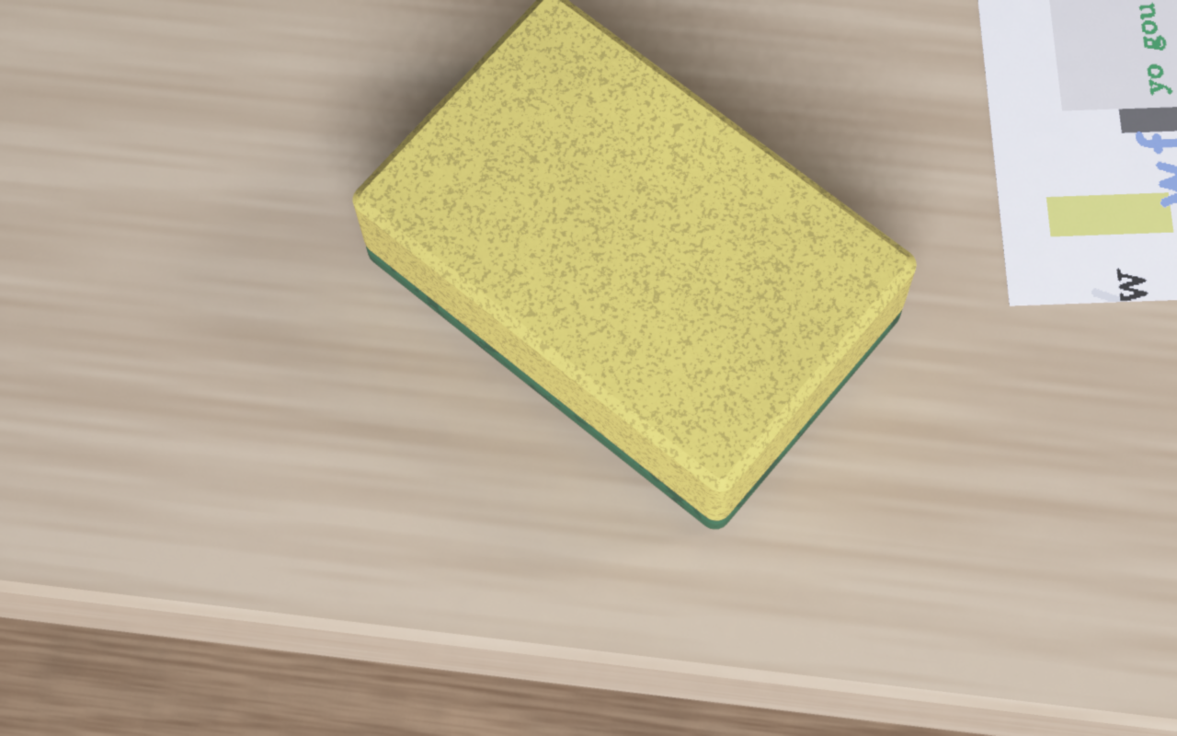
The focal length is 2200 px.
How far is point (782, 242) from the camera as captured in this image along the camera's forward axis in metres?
0.436

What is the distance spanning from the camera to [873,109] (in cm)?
47.9

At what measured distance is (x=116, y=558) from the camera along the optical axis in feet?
1.470

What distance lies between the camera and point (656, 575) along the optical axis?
44.5cm

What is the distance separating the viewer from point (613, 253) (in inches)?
17.16

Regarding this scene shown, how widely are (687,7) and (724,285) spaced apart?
0.084 meters

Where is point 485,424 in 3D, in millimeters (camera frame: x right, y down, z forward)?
(-21, 12, 456)

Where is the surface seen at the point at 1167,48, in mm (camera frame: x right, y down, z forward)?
(127, -70, 483)

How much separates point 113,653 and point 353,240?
0.920 meters

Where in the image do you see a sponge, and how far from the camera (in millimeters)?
(634, 257), 436 millimeters

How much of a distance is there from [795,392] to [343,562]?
0.324ft

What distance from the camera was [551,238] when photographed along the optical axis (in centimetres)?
43.7

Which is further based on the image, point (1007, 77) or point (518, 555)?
point (1007, 77)

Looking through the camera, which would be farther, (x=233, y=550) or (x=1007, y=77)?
(x=1007, y=77)

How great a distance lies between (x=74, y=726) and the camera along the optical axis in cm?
132.2

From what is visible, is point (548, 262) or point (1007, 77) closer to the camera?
point (548, 262)

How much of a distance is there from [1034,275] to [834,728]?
34.72 inches

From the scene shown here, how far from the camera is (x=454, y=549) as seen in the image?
1.469 feet
